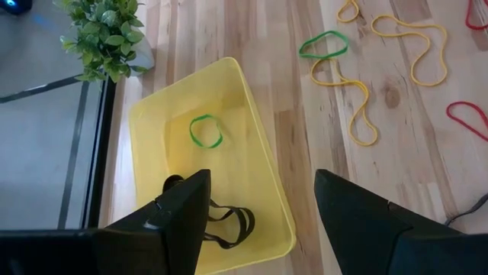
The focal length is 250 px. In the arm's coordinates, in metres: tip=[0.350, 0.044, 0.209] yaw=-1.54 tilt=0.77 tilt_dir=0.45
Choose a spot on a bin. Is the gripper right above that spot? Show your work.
Bin: pixel (252, 145)
Spot straight below the gripper: (321, 210)
Offset right in the picture ≈ -0.088 m
Offset up in the picture ≈ 0.094 m
Picture right, in the arm's axes = (cos(yaw), sin(yaw)) = (cos(-1.54), sin(-1.54)) = (0.031, -1.000)
Picture up, in the arm's axes = (-sin(yaw), cos(yaw)) = (1.000, 0.031)
Move = offset right * picture right + offset up * picture up = -0.088 * (0.031, -1.000) + 0.094 * (1.000, 0.031) = (0.091, 0.091) m
Target = tip + move = (0.350, 0.044) + (0.091, 0.091) = (0.441, 0.135) m
Distance to move = sqrt(0.091^2 + 0.091^2) = 0.129 m
Lined up (within 0.02 m)? 0.129 >= 0.02, so no
